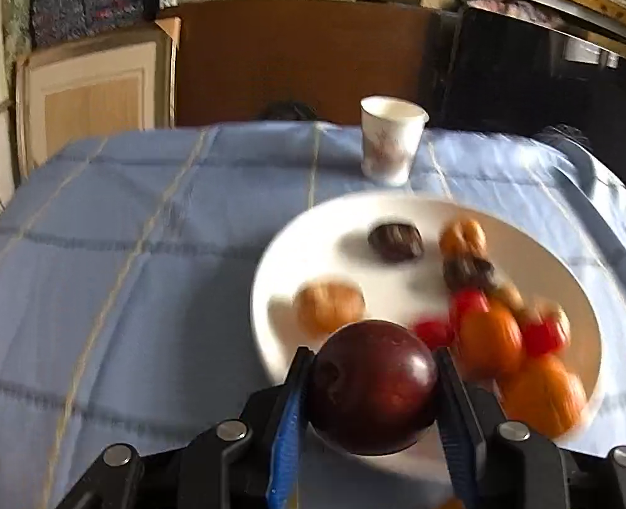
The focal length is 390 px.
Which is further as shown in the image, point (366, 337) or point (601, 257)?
point (601, 257)

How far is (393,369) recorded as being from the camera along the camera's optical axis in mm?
95

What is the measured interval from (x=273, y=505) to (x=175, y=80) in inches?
50.18

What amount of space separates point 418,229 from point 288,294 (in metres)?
0.142

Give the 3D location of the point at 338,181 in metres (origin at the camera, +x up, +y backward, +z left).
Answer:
(0.083, -0.435, -0.028)

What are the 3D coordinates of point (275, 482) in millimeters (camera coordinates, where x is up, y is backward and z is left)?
(-47, -70, 9)

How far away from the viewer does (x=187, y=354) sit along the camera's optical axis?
0.254 meters

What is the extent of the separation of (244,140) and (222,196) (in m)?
0.129

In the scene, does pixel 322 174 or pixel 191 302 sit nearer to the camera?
pixel 191 302

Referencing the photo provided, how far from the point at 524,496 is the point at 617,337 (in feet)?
1.034

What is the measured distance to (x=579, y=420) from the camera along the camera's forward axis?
0.152 metres

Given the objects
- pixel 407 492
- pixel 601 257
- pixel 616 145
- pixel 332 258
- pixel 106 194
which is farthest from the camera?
pixel 616 145

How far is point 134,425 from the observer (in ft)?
0.688

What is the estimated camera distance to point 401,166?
0.422 metres

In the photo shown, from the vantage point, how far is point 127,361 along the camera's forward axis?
0.244m

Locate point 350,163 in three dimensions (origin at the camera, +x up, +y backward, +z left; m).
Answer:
(0.113, -0.467, -0.044)

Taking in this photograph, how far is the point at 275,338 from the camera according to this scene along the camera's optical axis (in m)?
0.236

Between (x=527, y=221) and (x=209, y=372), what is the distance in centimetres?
36.8

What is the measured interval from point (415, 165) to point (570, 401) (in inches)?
14.33

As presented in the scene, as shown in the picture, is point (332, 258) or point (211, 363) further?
point (332, 258)

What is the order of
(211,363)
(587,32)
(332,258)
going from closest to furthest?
(211,363) < (332,258) < (587,32)

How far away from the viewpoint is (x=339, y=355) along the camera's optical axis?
0.337ft

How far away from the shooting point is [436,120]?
3.836 ft
